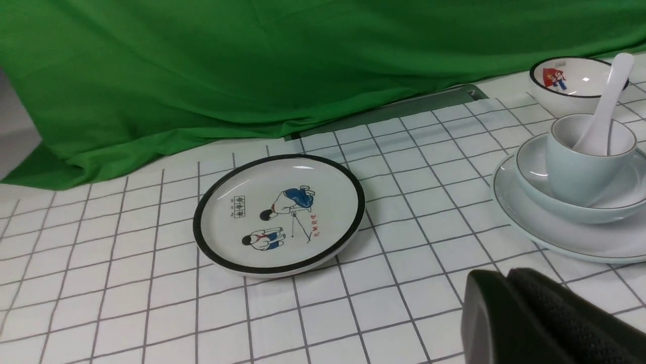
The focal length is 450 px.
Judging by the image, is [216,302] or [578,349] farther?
[216,302]

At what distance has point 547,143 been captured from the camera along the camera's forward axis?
453 millimetres

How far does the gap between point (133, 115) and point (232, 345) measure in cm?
37.1

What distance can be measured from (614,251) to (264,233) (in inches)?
13.40

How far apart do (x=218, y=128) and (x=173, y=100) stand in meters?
0.07

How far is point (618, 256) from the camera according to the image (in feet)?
1.39

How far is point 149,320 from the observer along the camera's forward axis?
43.0 cm

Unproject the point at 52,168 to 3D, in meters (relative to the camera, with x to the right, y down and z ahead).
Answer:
(-0.377, -0.026, 0.635)

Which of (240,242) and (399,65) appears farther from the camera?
(399,65)

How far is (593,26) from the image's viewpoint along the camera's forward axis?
2.292 ft

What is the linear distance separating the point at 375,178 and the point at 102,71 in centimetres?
37.1

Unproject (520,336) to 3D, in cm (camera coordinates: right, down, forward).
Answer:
(3.7, 2.8, 8.6)

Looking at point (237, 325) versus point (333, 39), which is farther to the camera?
point (333, 39)

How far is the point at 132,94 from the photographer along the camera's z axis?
605 mm

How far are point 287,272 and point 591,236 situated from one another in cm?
29.2

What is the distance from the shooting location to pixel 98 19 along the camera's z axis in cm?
54.6

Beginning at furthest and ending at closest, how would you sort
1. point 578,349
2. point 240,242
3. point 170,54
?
point 170,54 → point 240,242 → point 578,349

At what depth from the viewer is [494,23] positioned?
0.65m

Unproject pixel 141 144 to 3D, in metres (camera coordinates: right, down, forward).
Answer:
(-0.248, -0.058, 0.621)

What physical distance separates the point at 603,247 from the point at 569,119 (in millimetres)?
127

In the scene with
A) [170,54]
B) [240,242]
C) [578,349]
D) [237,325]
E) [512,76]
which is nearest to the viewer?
[578,349]

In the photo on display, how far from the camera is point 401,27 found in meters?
0.61

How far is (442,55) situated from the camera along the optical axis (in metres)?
0.65
